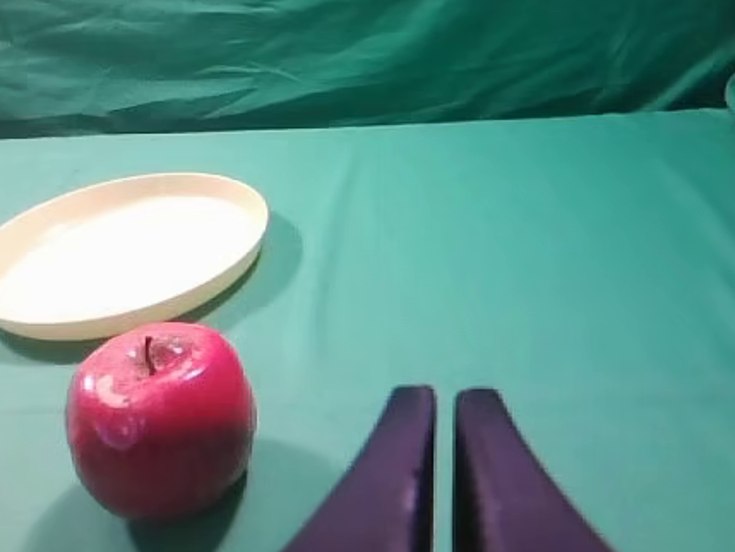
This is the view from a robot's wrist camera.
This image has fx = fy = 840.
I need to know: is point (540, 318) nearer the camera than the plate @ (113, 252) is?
Yes.
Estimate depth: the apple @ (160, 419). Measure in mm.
Maybe 341 millimeters.
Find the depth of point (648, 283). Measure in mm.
About 480 millimeters from the camera.
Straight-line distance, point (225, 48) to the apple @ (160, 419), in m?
Roughly 0.49 meters in a straight line.
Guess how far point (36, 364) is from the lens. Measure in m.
Depth: 0.49 meters.
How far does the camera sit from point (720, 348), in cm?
Depth: 43 centimeters.
